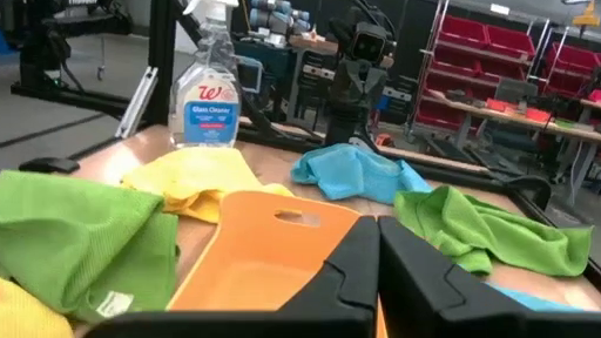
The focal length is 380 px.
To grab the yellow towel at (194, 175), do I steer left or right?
Left, I think.
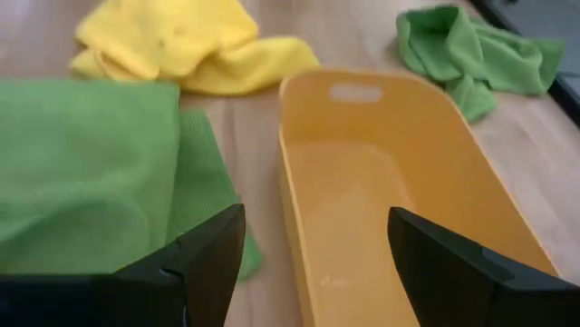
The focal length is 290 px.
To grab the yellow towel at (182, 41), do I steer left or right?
Left, I think.
